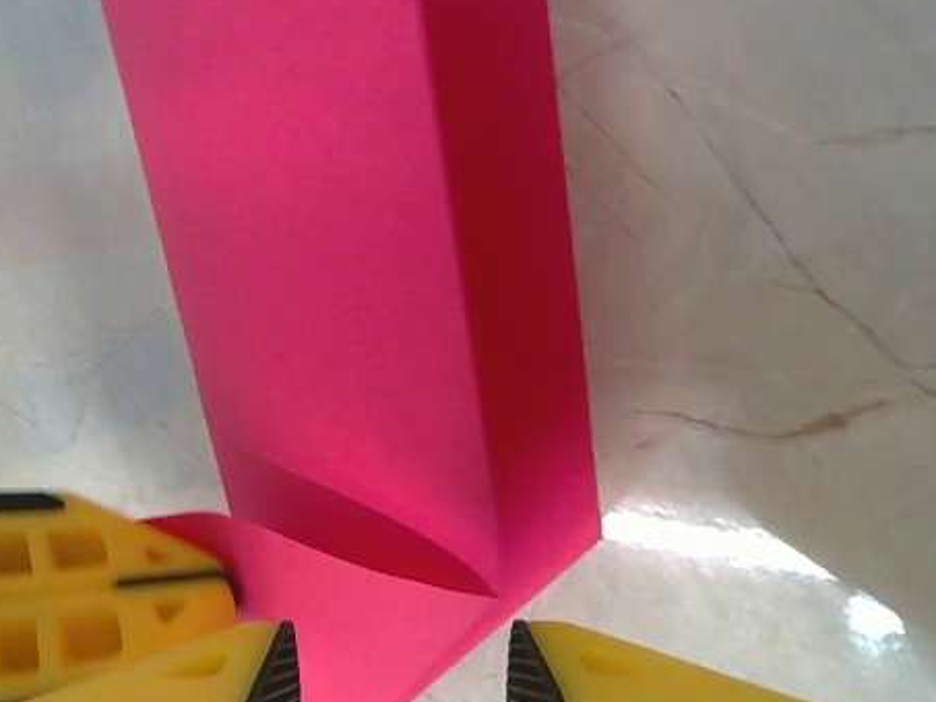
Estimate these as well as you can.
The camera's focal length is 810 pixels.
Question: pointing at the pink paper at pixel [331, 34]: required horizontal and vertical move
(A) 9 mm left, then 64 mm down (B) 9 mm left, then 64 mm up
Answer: B

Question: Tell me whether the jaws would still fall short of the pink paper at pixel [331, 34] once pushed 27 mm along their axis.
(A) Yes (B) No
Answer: A

